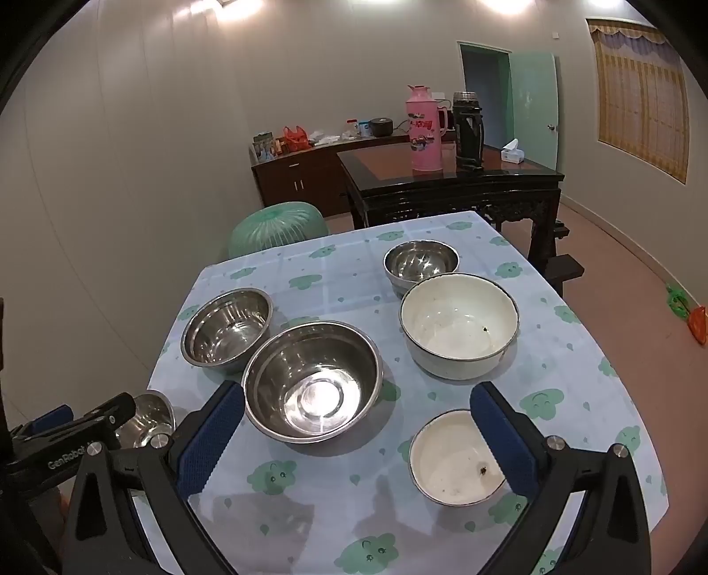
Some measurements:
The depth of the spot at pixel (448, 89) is 230.9 centimeters.
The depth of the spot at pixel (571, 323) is 34.2 centimeters.
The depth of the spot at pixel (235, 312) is 47.0 centimeters.
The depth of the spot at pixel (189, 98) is 100.4 centimeters.
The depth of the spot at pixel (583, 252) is 164.7 centimeters.
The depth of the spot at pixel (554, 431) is 23.8 centimeters.
